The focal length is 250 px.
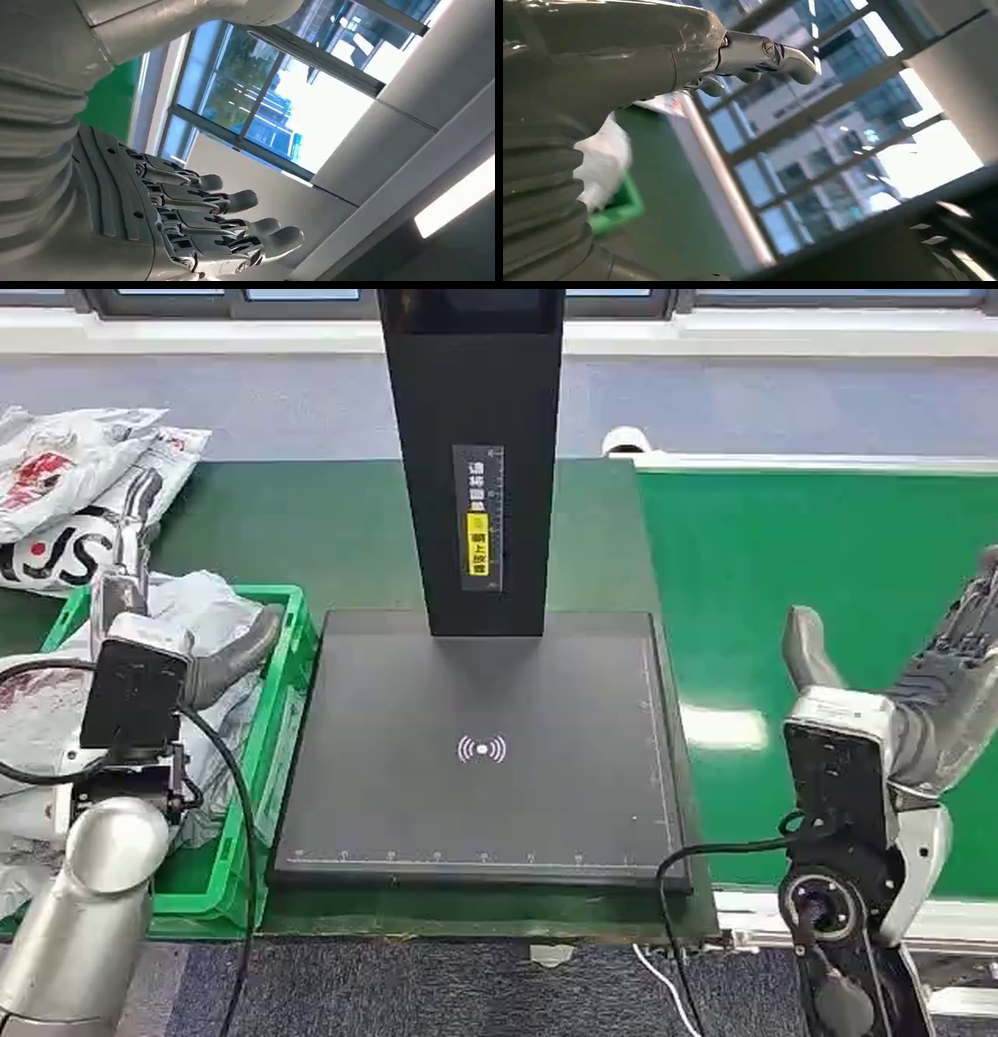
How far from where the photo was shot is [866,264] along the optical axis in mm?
278

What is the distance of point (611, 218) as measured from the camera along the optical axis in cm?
33.2

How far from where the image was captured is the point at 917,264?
26.2 centimetres

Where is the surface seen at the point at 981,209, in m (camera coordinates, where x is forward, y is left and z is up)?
(0.249, -0.229, -0.068)

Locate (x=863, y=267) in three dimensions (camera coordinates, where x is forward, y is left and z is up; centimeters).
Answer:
(27.9, -12.4, -14.2)

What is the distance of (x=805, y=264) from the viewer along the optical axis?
0.30 m

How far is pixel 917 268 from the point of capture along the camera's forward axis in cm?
26.2

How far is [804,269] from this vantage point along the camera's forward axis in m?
0.30

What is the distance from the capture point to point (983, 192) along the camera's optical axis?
24.8cm

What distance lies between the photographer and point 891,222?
0.889 ft

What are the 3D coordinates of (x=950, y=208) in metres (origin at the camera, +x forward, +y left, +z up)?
(0.257, -0.205, -0.070)

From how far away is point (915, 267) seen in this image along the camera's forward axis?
10.35 inches
